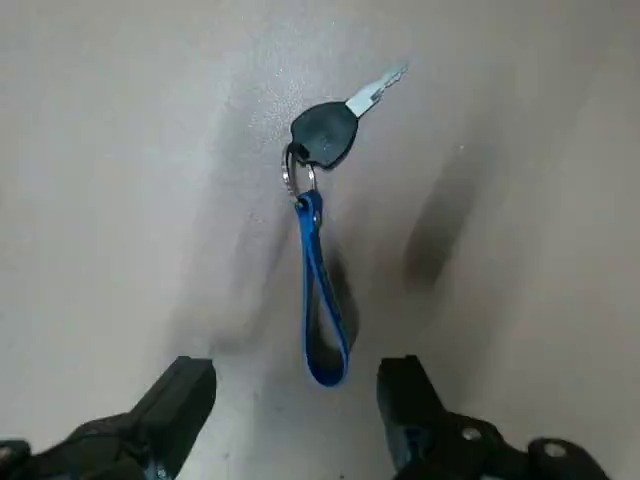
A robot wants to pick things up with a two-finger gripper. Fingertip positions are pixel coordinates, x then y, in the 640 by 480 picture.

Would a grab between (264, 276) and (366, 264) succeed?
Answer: Yes

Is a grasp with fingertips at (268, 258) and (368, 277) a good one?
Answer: Yes

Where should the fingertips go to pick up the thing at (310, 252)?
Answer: [[259, 293], [373, 277]]

